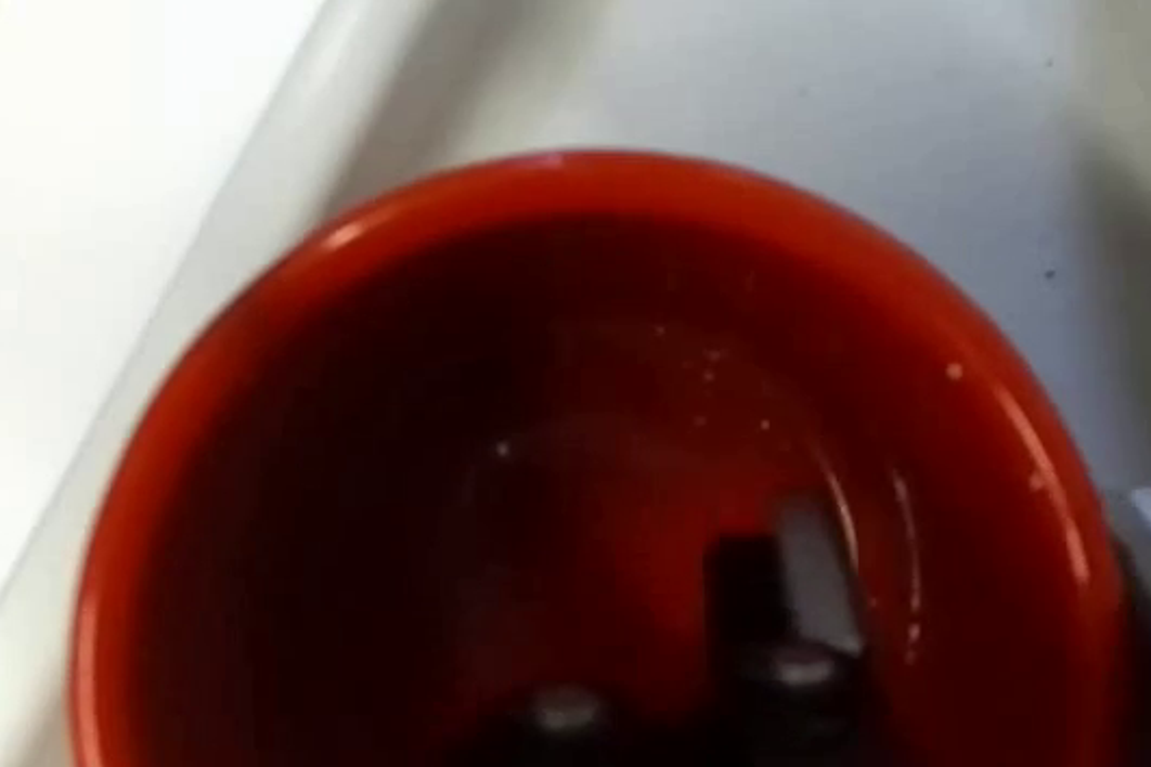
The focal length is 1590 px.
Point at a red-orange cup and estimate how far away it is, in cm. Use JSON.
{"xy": [588, 352], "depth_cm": 19.3}
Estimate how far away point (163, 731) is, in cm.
15.1
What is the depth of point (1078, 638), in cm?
14.1
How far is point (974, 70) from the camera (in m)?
0.222
